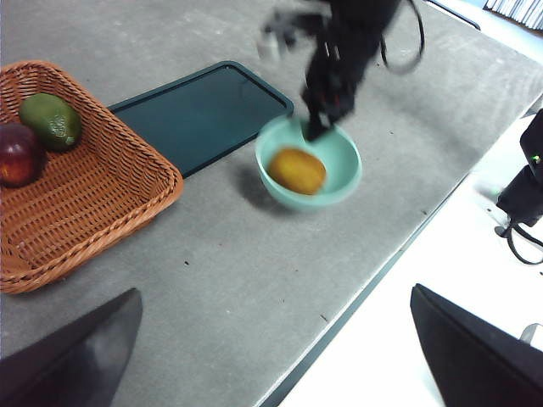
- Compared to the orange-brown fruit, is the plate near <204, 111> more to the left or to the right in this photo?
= left
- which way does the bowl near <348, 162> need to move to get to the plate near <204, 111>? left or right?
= left
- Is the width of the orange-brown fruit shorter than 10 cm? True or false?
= True
